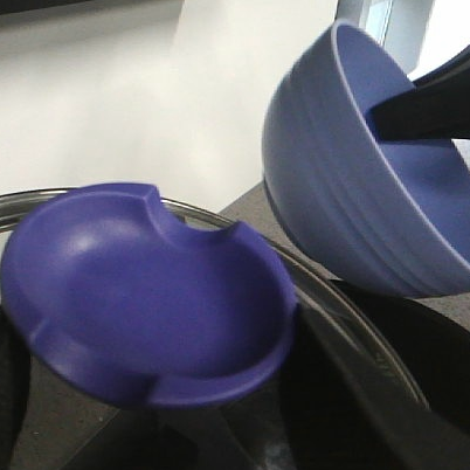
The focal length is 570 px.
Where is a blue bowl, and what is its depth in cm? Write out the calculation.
Location: (153, 310)
Opposite edges: (7, 245), (284, 356)
Apparent size = √((284 − 7)² + (356 − 245)²) = 298 px
Physical size ≈ 5.9 cm
Depth = focal length × physical size / apparent size = 570 × 5.9 / 298 = 11.3 cm
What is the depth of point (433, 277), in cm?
24.3
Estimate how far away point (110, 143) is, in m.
0.50
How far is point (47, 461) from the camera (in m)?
0.41
